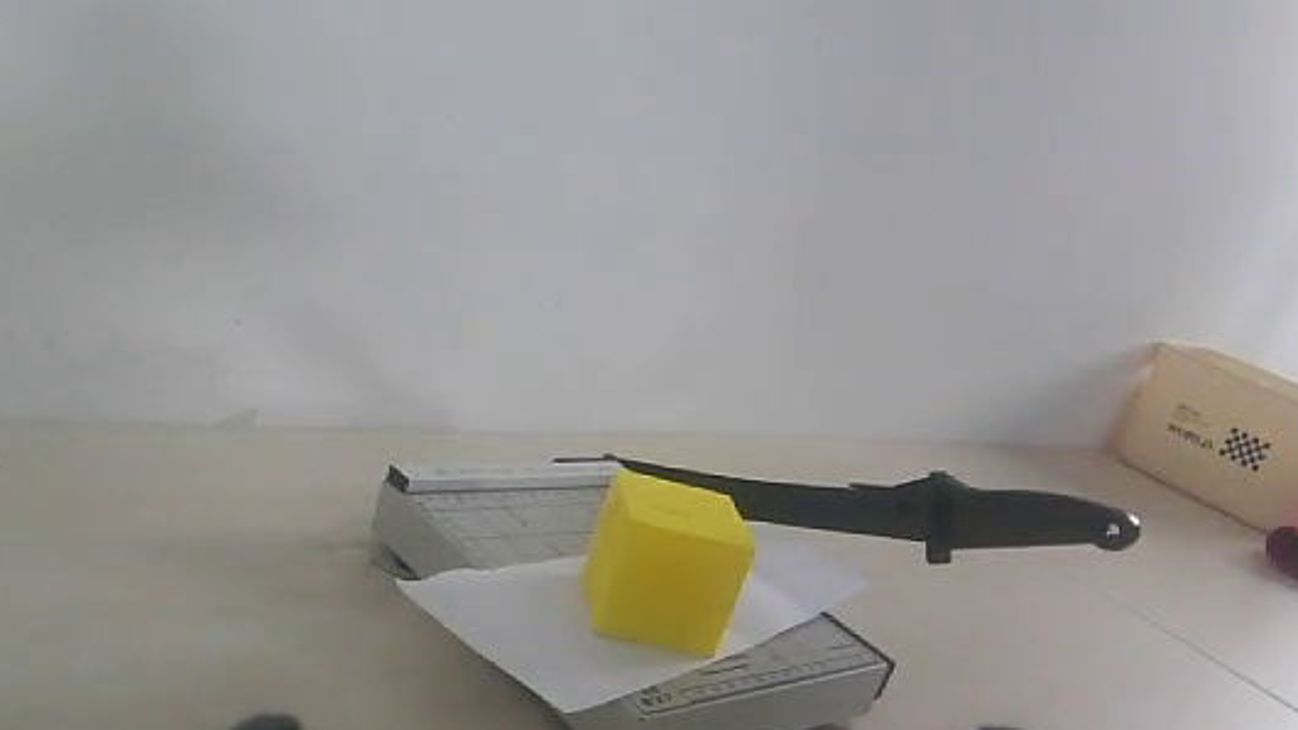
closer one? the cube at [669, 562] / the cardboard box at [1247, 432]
Pretty sure it's the cube.
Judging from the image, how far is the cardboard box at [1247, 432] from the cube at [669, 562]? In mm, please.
About 1079 millimeters, straight-line.
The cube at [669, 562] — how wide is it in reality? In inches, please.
My estimate is 3.0 inches.
